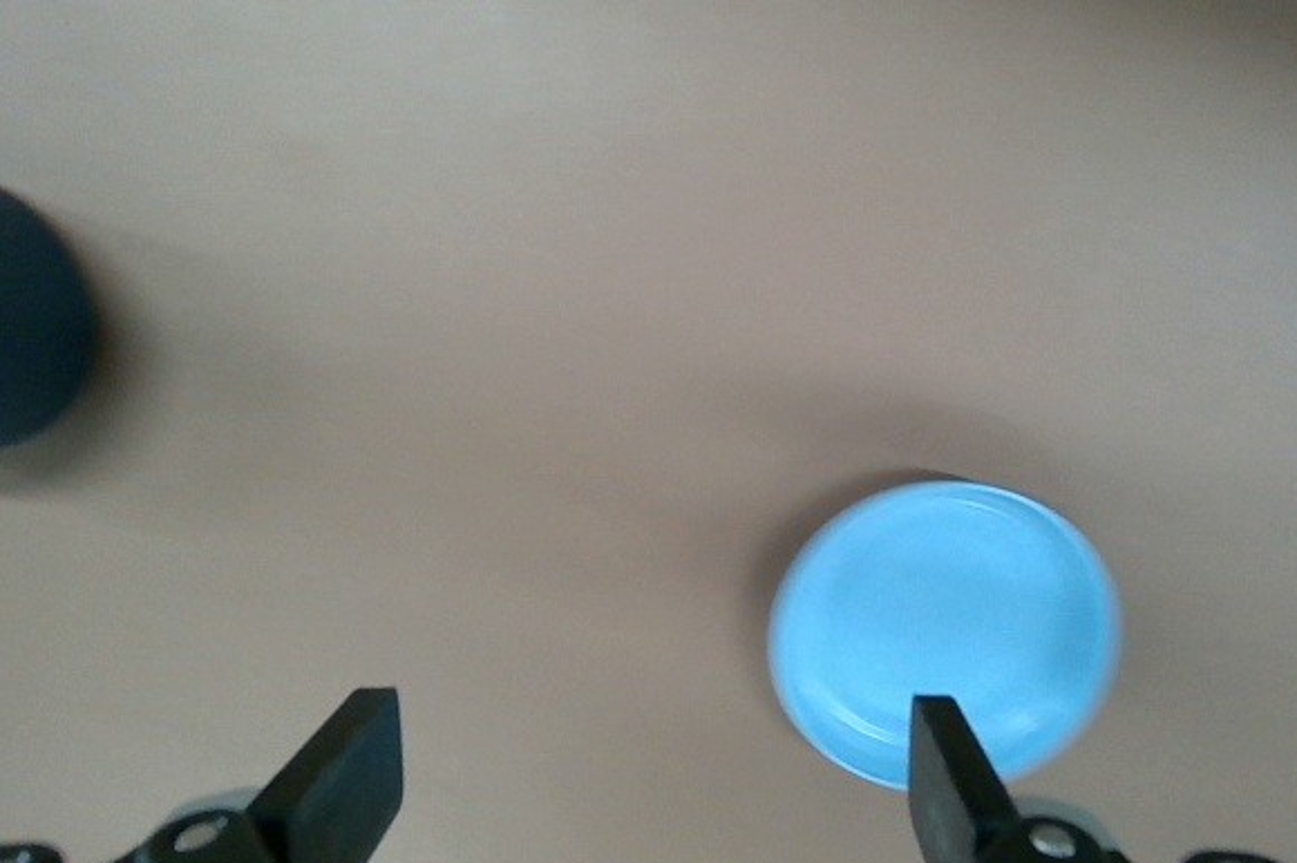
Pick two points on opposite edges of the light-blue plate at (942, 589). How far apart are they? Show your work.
Actual size ≈ 20.6 cm
Opposite edges: (771, 643), (1119, 621)
Apparent size = √((1119 - 771)² + (643 - 621)²) = 349 px
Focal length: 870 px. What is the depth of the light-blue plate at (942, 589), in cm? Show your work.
Depth = focal length × actual size / apparent size = 870 × 20.6 / 349 = 51.4 cm
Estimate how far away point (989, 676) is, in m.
0.530
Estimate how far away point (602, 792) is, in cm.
55.9
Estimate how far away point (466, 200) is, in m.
0.484
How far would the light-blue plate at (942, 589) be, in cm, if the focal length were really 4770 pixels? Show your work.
Depth = focal length × actual size / apparent size = 4770 × 20.6 / 349 = 281.6 cm
